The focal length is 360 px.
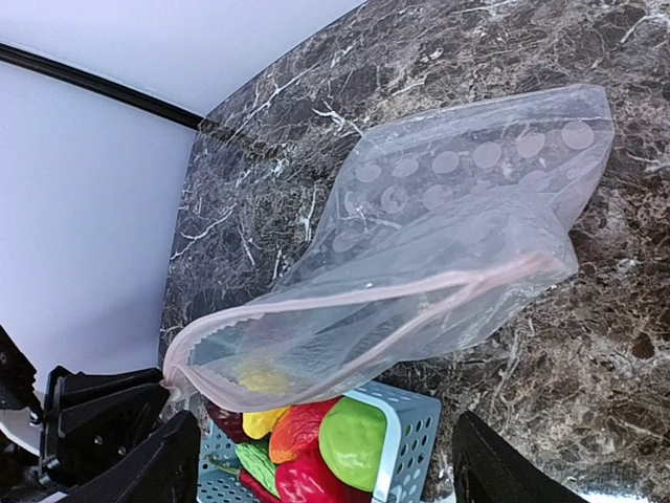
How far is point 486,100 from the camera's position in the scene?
280 mm

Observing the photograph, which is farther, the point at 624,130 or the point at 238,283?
the point at 238,283

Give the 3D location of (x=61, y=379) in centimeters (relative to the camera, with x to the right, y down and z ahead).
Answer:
(-19.4, 9.3, 20.2)

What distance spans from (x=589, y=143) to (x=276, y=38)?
1.814 feet

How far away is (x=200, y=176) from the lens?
2.370 feet

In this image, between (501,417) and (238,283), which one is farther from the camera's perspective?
(238,283)

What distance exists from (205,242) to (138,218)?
10.35 inches

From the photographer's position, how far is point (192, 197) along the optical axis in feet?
2.404

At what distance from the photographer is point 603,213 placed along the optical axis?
19.6cm

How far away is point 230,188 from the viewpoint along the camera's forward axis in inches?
23.45

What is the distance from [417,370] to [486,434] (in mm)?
215

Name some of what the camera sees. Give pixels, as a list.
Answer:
- basket (404,440)

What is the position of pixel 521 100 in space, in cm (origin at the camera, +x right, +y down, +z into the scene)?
(16.7, -12.9, 25.5)

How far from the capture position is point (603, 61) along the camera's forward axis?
20.1cm

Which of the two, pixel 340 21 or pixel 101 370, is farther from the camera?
pixel 101 370

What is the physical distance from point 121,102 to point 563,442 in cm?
99.7

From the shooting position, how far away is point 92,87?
0.669 metres

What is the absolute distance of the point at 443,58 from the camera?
323 millimetres
